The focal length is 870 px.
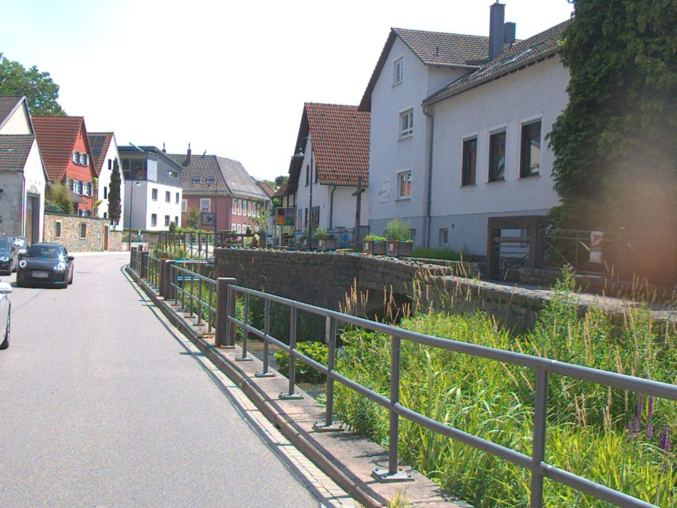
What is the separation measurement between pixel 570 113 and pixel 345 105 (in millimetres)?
33811

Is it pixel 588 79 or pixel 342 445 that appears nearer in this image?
pixel 342 445

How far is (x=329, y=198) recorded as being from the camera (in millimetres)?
52311

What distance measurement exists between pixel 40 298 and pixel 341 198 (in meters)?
29.5

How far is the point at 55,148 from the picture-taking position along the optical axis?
76410 mm

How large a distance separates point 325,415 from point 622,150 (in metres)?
16.0

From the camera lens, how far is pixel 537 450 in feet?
18.3

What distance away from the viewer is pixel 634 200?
22532mm

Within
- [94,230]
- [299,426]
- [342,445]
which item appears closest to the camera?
[342,445]

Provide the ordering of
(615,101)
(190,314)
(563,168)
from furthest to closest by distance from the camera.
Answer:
(615,101) > (563,168) > (190,314)

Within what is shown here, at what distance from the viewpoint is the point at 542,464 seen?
4480 mm

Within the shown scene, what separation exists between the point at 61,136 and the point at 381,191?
4361cm

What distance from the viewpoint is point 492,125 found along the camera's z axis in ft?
106

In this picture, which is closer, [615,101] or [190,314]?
[190,314]

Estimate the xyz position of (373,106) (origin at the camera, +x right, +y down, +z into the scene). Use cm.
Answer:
(177, -730, 4559)

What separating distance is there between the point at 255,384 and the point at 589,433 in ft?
17.9

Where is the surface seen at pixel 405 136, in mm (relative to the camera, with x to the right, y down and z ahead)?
(3109, -5240, 41129)

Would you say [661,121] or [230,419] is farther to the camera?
[661,121]

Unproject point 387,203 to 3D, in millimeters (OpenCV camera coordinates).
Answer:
(2401, -2382, 42959)

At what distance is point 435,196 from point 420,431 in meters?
31.4

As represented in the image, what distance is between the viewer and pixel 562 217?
2417 centimetres

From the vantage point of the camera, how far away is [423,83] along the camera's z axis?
1525 inches

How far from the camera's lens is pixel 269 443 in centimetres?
738
